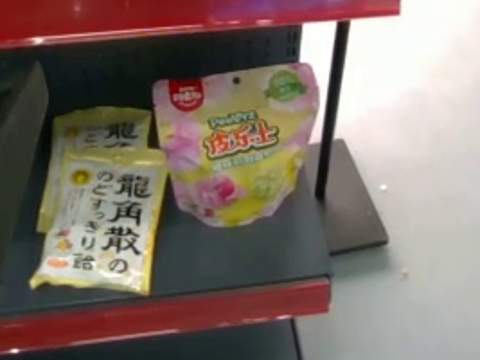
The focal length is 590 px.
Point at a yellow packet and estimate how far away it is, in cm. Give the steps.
Pixel: (101, 238)
Endpoints: (58, 213), (158, 228)
Apparent size = sqrt((158 - 58)^2 + (228 - 213)^2) = 101 px
True size ≈ 12.0 cm
Distance = focal length * true size / apparent size = 590 * 12.0 / 101 = 70.1 cm
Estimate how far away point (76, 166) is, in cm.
75.3
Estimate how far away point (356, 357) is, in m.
1.132
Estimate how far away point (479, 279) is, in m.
1.228
